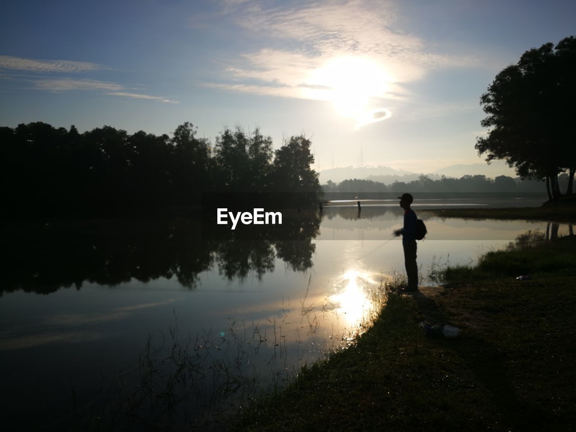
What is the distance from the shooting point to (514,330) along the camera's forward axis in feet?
23.9

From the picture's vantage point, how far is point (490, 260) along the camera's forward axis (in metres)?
14.2

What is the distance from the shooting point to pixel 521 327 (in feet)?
24.2

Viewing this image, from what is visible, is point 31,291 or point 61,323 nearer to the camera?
point 61,323

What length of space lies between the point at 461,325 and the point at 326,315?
3.18m

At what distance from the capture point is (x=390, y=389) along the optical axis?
17.9ft

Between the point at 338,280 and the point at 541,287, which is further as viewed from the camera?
the point at 338,280

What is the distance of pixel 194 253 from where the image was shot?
69.1 ft

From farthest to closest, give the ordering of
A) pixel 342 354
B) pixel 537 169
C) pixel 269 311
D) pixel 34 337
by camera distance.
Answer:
pixel 537 169, pixel 269 311, pixel 34 337, pixel 342 354

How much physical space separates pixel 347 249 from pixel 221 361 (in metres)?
14.3

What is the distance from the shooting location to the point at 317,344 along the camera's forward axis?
8156 millimetres

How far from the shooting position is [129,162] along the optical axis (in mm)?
68438

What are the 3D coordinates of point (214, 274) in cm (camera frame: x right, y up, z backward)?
(-277, -221, -1564)

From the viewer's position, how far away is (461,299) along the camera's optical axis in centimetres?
990

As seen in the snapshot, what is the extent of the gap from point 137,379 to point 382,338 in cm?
430

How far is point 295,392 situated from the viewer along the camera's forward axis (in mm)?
5766

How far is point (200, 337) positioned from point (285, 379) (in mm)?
2757

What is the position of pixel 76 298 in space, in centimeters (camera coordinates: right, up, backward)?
(-636, -247, -1247)

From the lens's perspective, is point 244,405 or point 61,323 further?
point 61,323

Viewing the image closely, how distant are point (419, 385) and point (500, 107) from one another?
5294cm

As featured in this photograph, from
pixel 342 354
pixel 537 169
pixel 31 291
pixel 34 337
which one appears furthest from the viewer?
pixel 537 169

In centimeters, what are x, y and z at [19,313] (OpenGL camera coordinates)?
(-701, -254, -1082)

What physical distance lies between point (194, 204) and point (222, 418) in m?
74.6
